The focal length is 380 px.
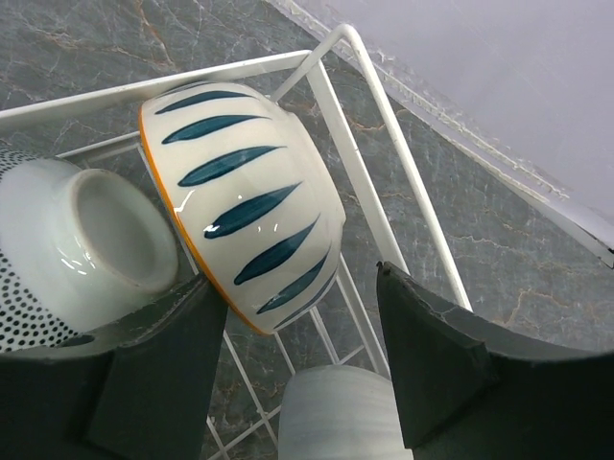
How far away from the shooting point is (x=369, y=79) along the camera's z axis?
151 millimetres

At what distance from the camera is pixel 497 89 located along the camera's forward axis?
0.313m

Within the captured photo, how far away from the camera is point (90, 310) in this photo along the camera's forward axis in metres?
0.104

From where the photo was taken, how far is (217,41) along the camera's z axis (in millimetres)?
271

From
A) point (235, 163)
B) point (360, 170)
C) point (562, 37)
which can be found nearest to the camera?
point (235, 163)

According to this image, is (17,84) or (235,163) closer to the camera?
(235,163)

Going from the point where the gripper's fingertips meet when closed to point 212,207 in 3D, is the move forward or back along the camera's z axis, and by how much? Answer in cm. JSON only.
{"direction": "back", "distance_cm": 3.2}

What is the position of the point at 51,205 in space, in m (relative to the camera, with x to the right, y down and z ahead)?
(-0.073, -0.007, 0.105)

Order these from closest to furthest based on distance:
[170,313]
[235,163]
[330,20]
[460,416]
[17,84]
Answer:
[460,416]
[170,313]
[235,163]
[17,84]
[330,20]

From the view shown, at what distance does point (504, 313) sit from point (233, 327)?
11.32 inches

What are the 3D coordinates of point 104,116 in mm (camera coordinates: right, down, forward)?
(-126, -71, 231)

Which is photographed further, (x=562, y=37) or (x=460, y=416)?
(x=562, y=37)

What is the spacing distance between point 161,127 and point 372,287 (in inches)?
9.00

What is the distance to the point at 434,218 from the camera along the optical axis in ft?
0.503

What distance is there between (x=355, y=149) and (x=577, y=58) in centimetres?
20.7

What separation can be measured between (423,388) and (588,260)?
51.1cm

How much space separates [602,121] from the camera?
31.3cm

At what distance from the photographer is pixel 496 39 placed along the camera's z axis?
0.270m

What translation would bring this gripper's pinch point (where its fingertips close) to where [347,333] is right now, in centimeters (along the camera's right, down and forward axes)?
(3.4, 6.4, 14.6)

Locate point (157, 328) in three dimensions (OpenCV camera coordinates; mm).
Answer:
(-33, 22, 83)

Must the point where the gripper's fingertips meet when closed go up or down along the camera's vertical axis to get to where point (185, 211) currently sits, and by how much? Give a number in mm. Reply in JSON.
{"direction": "up", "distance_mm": 23}

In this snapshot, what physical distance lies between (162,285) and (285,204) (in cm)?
4.9

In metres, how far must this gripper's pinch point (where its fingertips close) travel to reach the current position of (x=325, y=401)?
0.059

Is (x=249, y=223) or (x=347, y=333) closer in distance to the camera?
(x=249, y=223)

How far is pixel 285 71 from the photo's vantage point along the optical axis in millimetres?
295

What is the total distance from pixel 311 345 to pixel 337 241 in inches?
6.01

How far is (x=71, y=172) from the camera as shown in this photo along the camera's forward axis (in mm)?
121
